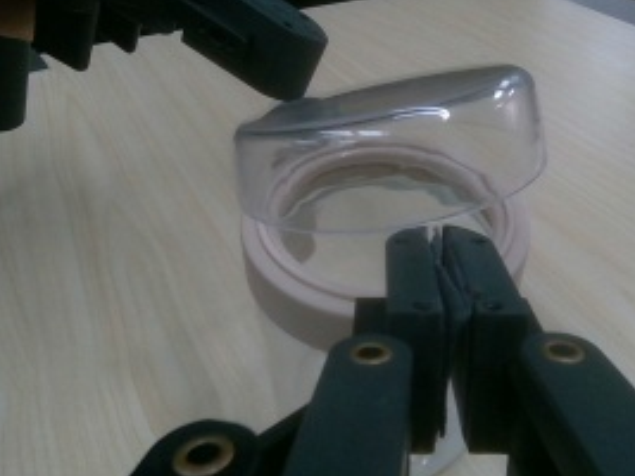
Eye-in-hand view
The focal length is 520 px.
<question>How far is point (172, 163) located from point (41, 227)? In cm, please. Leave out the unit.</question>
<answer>7.9</answer>
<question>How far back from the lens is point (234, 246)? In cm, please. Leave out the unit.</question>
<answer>27.6</answer>
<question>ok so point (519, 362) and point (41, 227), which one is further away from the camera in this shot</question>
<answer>point (41, 227)</answer>
